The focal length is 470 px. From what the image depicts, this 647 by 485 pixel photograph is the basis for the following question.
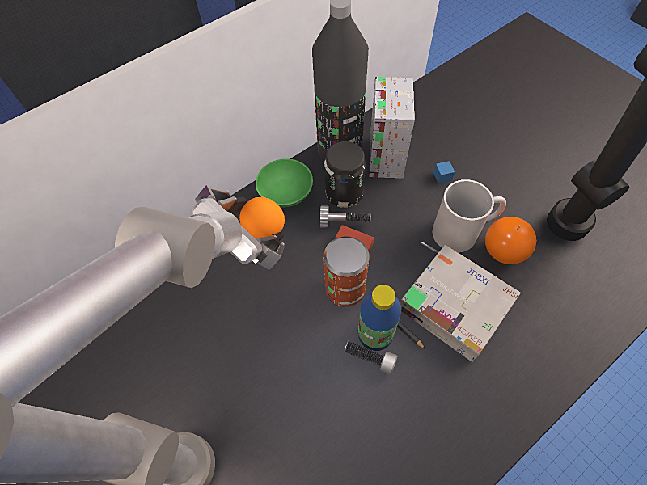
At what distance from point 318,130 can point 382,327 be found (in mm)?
402

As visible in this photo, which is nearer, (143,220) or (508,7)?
(143,220)

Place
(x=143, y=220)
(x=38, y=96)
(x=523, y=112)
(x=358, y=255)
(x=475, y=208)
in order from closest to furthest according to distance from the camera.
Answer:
(x=143, y=220), (x=358, y=255), (x=475, y=208), (x=523, y=112), (x=38, y=96)

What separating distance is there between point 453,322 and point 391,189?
0.29 m

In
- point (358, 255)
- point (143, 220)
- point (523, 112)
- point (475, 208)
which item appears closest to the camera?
point (143, 220)

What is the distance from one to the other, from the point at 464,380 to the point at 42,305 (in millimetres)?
583

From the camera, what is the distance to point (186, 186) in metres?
1.19

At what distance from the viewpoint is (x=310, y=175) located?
0.85m

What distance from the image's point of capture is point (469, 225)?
2.383 ft

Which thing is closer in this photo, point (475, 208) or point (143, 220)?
point (143, 220)

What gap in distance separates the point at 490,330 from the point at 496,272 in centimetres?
12.9

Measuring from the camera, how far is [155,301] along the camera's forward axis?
0.78 m

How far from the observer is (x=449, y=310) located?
70.8cm

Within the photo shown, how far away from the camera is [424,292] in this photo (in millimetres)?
724

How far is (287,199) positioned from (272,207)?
183 millimetres

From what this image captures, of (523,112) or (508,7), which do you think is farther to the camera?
(508,7)

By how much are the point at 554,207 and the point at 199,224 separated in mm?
640

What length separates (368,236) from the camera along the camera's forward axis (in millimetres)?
799

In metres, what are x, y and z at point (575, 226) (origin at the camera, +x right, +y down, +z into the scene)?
(0.423, -0.026, 0.783)

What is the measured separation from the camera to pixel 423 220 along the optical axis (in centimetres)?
83.9

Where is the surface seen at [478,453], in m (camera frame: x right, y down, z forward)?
(0.216, 0.293, 0.649)

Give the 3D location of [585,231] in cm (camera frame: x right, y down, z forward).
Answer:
(43.9, -1.8, 78.1)

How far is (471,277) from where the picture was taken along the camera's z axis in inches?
28.89
